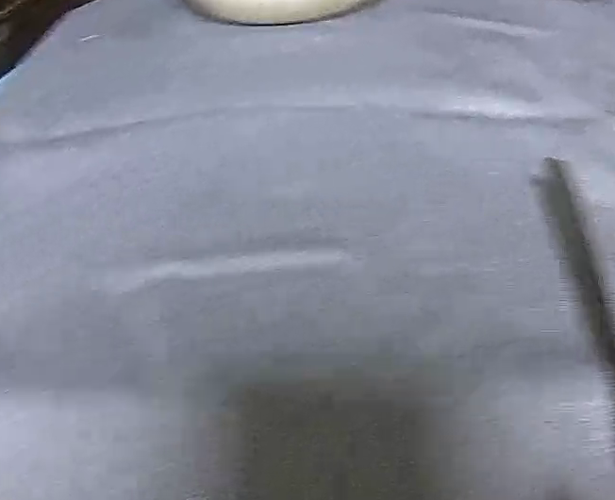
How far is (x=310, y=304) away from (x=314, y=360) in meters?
0.027

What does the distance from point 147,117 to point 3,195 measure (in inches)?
3.82

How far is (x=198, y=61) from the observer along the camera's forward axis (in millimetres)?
384

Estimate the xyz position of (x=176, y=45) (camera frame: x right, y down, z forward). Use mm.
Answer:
(-101, -151, 405)

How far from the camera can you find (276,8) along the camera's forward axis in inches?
13.78

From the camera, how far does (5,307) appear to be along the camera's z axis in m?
0.246

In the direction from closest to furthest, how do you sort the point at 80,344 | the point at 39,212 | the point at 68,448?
the point at 68,448, the point at 80,344, the point at 39,212

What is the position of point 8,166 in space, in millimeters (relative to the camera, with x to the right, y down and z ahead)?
(-186, -57, 323)

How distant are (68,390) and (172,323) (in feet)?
0.165

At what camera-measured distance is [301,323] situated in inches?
8.79

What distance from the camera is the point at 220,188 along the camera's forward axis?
28.5cm

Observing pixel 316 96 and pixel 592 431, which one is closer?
pixel 592 431

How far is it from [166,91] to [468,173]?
19.8cm

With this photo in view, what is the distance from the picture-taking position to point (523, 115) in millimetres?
314

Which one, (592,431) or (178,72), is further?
(178,72)

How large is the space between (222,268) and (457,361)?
4.19 inches

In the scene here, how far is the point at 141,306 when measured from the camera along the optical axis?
23.7cm

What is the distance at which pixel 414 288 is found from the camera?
230 mm

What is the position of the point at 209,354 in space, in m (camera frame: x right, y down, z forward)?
(-0.038, 0.038, 0.217)

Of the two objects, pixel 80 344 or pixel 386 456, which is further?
pixel 80 344

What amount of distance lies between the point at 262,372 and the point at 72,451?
0.079 metres

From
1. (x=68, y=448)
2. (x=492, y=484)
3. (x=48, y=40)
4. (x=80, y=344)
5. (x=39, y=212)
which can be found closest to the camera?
(x=492, y=484)

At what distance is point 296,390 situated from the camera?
20.3 centimetres
